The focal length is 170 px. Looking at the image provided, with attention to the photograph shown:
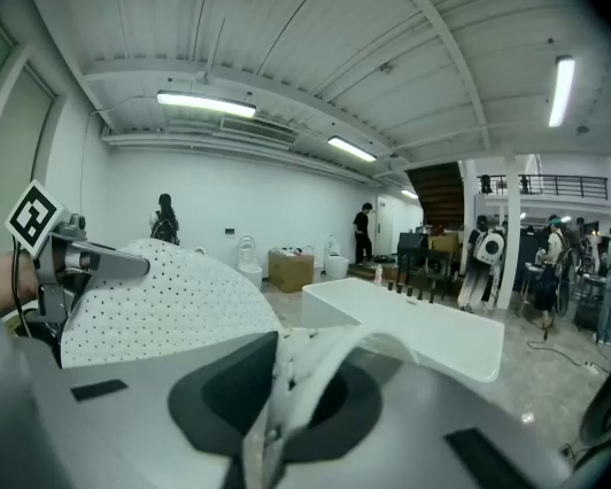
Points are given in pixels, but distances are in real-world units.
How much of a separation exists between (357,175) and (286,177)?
1877 millimetres

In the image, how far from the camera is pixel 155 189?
228.3 centimetres

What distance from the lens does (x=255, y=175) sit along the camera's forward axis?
326.9 cm

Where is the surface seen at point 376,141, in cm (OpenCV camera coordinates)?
(129.5, -182.2, 277.8)

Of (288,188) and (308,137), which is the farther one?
(288,188)

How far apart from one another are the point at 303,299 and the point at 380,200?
5.195m

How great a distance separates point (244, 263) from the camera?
2945 millimetres

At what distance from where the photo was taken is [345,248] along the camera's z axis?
4.770m

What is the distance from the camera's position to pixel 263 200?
3404mm

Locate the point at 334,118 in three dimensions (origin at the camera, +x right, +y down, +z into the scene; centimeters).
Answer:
(46.0, -179.9, 218.5)

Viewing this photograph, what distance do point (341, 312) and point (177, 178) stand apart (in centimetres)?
328.9

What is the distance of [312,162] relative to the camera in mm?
3460

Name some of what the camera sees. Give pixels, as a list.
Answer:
- mat (167, 296)

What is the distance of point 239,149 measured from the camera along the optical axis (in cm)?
269.5

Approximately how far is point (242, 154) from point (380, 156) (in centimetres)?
293.5

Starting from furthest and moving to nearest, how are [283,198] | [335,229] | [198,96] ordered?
[335,229] → [283,198] → [198,96]

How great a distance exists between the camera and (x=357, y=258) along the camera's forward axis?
187.04 inches

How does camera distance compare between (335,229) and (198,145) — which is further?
(335,229)
